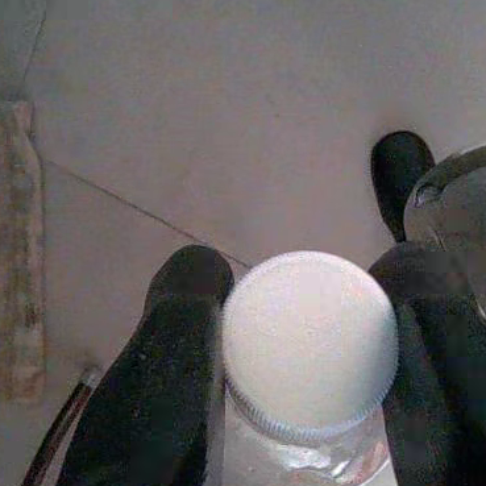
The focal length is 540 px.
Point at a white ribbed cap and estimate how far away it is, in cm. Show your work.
Location: (307, 320)
Edge pixels: (310, 252), (310, 443)
Size in the image = 443 - 252 = 191 px
True size ≈ 2.8 cm
Depth = focal length × true size / size in the image = 540 × 2.8 / 191 = 7.9 cm
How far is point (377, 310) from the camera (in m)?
0.081
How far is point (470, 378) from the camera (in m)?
0.065
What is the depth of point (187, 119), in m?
0.631
